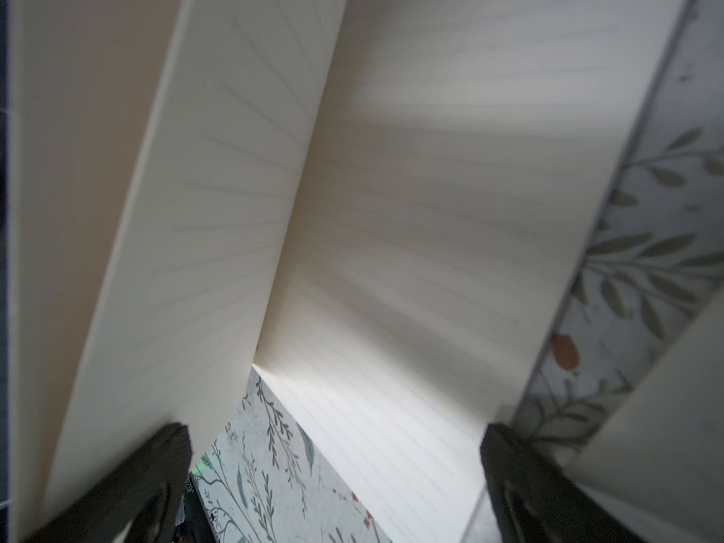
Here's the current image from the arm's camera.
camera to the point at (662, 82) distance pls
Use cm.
8
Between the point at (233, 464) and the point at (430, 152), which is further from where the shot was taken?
point at (233, 464)
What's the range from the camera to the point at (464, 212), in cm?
11
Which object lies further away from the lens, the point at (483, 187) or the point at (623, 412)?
point at (483, 187)
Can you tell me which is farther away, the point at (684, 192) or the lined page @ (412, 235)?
lined page @ (412, 235)
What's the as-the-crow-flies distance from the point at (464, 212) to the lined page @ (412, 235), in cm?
2
